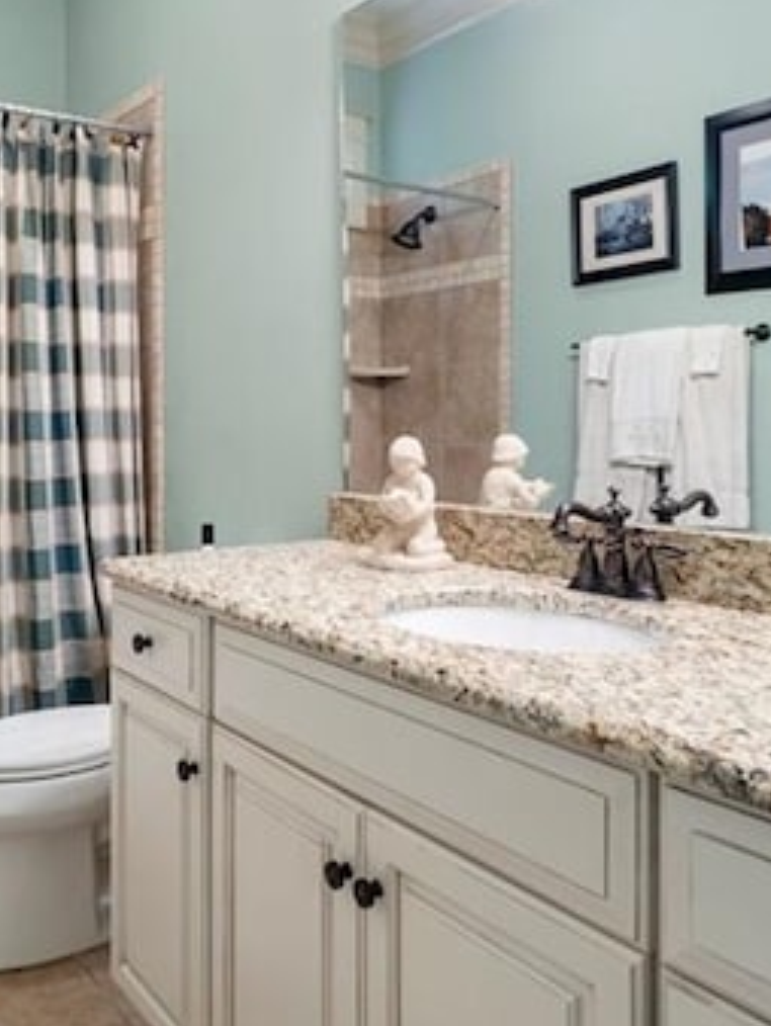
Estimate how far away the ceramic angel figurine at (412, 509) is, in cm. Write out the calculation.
Edges: (393, 438), (422, 568)
True size ≈ 23.9 cm
Apparent size = √((422 − 393)² + (568 − 438)²) = 133 px
Focal length ≈ 880 px
Distance = focal length × true size ÷ apparent size = 880 × 23.9 ÷ 133 = 158.1 cm
